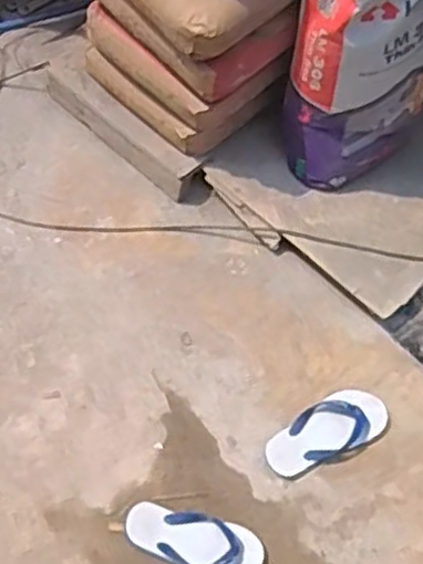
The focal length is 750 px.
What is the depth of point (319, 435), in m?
1.462
